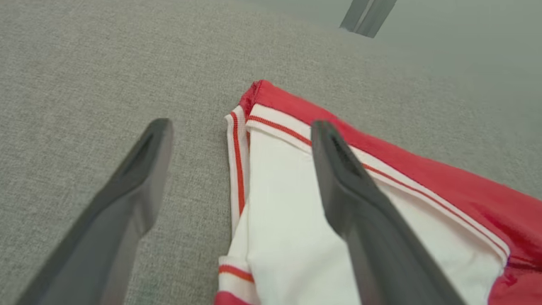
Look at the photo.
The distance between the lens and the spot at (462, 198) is 21.9 cm.
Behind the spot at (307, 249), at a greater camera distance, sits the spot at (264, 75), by 10.6 cm.
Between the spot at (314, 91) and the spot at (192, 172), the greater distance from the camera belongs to the spot at (314, 91).
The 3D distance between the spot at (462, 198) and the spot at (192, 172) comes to 15.9 cm.
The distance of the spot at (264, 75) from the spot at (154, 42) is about 9.5 cm.
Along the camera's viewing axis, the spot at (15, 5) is 25.3 cm out.
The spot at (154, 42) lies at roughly 27.0 cm from the camera.
